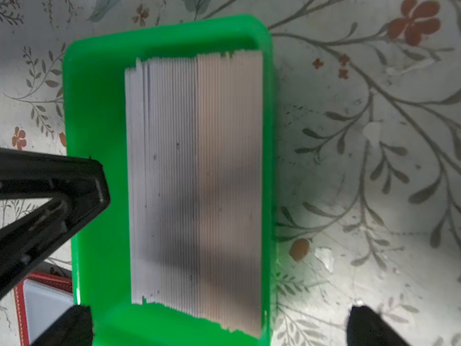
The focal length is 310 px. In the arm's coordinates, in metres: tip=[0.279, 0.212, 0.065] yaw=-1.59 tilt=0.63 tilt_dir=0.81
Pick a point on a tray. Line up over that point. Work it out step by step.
Tray: at (89, 90)
Where the gripper would land: (230, 308)
Error right in the image ≈ -0.074 m
Error up in the image ≈ 0.072 m
Image right, in the arm's axes = (cos(yaw), sin(yaw)) = (cos(-1.59), sin(-1.59)) = (-0.019, -1.000)
Image up, in the arm's axes = (-sin(yaw), cos(yaw)) = (1.000, -0.019)
Move = error right · image right + error up · image up = -0.074 · (-0.019, -1.000) + 0.072 · (1.000, -0.019) = (0.073, 0.073) m
Target = tip + move = (0.279, 0.212) + (0.073, 0.073) = (0.352, 0.285) m
Length of the move = √(0.073² + 0.073²) = 0.103 m
Lined up before the move (within 0.02 m)? 0.103 ≥ 0.02, so no
